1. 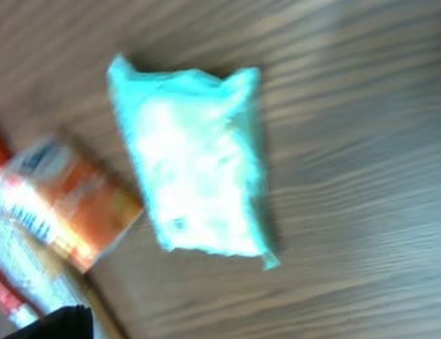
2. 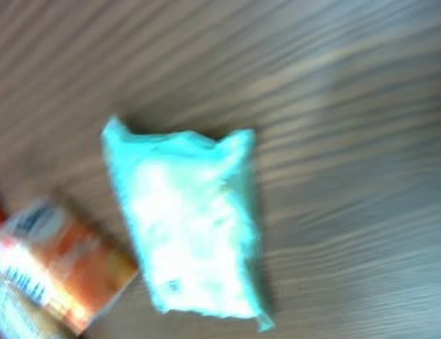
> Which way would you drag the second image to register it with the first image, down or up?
up
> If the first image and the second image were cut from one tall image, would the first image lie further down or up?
down
